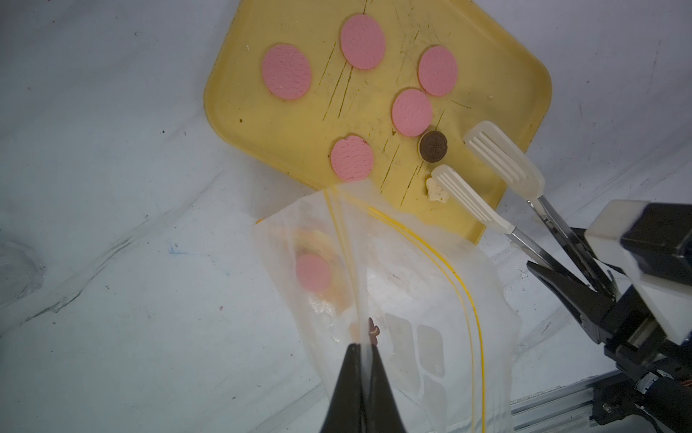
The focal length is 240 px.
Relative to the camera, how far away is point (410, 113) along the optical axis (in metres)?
0.242

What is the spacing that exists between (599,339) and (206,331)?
1.159 feet

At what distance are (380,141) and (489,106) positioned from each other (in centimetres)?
12.8

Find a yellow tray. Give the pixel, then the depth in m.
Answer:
(239, 108), 0.213 m

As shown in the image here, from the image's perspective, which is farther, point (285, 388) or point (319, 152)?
point (285, 388)

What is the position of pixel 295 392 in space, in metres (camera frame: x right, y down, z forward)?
(-0.067, 0.192, 0.281)

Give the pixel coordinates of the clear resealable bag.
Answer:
(412, 285)

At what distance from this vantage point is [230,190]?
227mm

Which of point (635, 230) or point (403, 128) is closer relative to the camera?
point (635, 230)

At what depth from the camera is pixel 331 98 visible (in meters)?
0.228

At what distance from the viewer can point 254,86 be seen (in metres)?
0.213

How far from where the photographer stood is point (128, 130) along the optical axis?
20.3 centimetres

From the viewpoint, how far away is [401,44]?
9.12 inches

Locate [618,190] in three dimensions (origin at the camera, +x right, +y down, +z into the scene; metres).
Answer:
(0.353, -0.032, 0.321)

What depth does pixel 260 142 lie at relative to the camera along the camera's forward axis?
8.74 inches

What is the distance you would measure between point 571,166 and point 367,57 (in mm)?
278

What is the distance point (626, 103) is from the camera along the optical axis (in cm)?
29.8

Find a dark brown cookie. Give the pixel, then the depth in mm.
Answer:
[433, 146], 253 mm

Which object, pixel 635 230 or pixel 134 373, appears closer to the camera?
pixel 635 230

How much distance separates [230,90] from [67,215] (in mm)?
170
